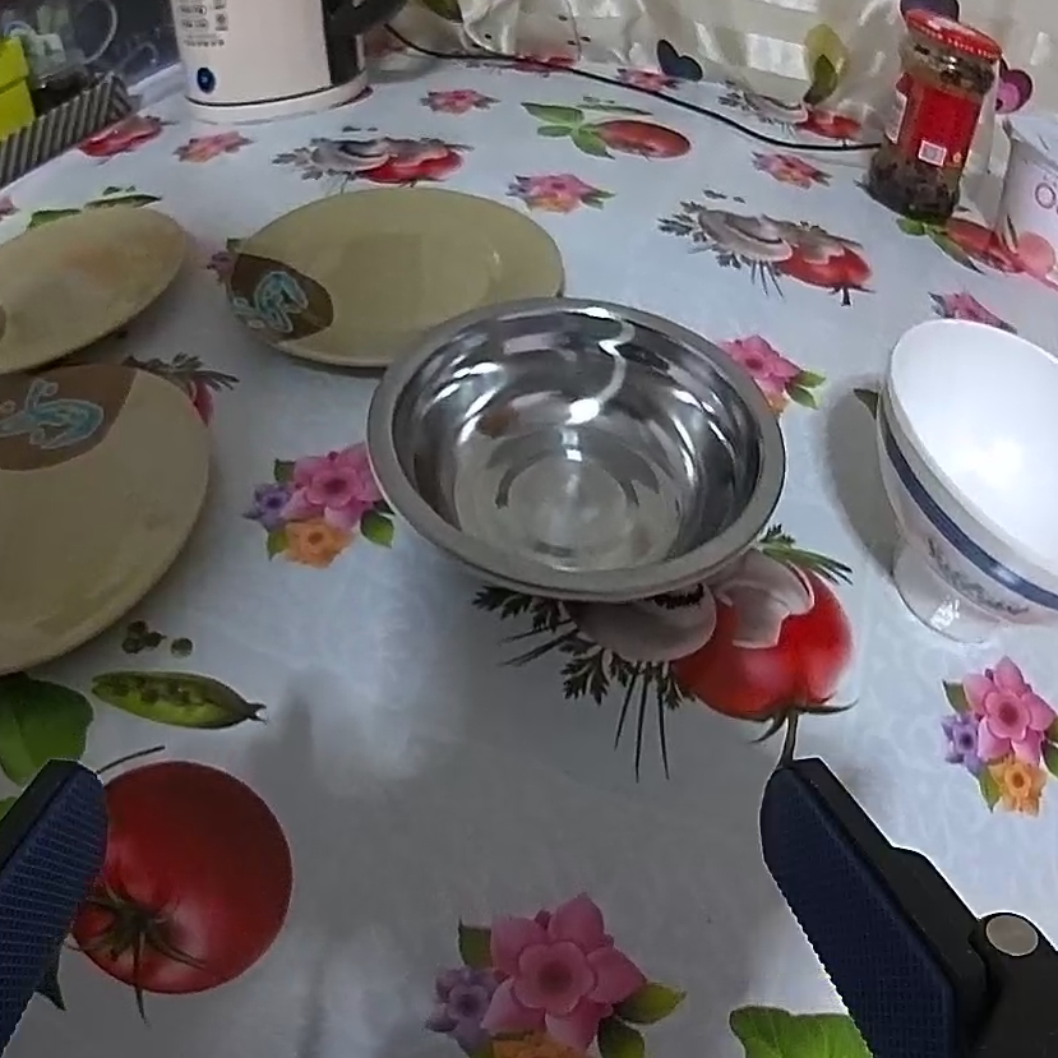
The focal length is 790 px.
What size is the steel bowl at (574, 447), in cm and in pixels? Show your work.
True size ≈ 12.7 cm
Opposite edges: (371, 407), (780, 491)
Apparent size = sqrt((780 - 371)^2 + (491 - 407)^2) = 418 px
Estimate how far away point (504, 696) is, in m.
0.222
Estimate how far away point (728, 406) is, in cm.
24.6
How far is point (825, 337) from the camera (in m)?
0.323
